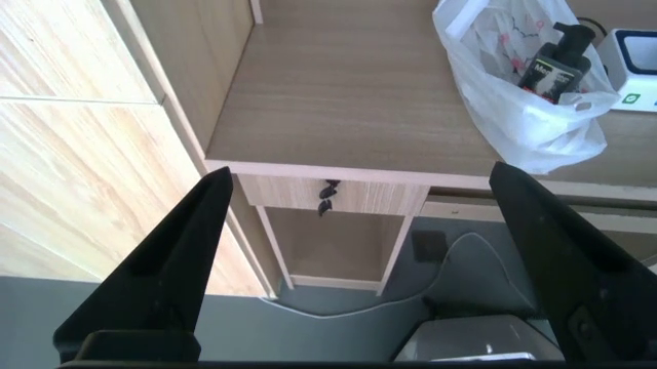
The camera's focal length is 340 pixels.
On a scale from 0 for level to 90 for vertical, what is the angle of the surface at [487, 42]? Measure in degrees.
9

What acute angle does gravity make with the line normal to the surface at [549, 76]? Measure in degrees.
87

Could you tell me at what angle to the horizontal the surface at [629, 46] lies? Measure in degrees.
10

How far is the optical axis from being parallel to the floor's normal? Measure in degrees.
34

